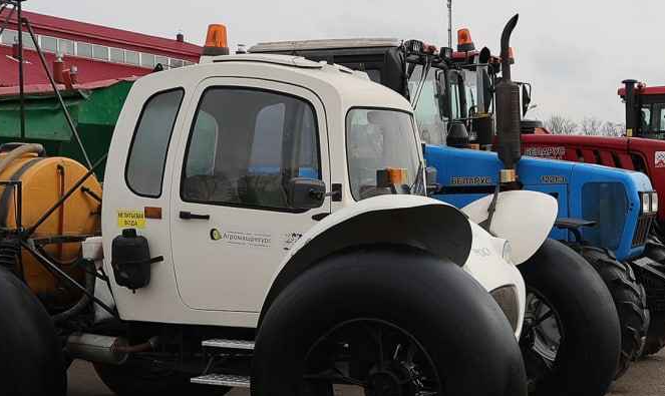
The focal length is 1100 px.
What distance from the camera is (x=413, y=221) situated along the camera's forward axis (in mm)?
5133

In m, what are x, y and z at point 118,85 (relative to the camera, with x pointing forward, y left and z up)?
(10.13, 1.99, 1.05)

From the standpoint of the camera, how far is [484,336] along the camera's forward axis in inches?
184

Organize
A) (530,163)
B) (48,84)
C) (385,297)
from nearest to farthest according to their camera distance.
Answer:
(385,297), (530,163), (48,84)

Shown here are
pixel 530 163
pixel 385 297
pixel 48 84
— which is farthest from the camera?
pixel 48 84

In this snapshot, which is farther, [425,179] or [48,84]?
[48,84]

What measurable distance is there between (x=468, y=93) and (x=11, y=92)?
14.5 ft

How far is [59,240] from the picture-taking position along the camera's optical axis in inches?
251

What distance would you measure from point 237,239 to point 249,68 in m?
0.92

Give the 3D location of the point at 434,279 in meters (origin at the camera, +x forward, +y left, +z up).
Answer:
(4.81, -0.44, -0.35)

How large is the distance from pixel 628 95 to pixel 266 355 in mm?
13546

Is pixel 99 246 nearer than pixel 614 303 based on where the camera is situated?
Yes

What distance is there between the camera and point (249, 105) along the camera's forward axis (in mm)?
5771

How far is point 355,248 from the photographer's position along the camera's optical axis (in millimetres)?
5080

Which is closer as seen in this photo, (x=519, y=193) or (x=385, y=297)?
(x=385, y=297)

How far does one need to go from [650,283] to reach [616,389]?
1073mm

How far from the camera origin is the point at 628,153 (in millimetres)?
11125

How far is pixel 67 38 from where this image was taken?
33.9m

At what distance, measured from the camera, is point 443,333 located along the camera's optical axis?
15.5ft

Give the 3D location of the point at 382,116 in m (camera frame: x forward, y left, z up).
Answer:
(6.05, -0.28, 0.45)

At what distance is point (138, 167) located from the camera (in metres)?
5.94

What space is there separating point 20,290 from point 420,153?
2.47 m

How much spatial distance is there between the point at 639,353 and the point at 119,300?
13.9ft
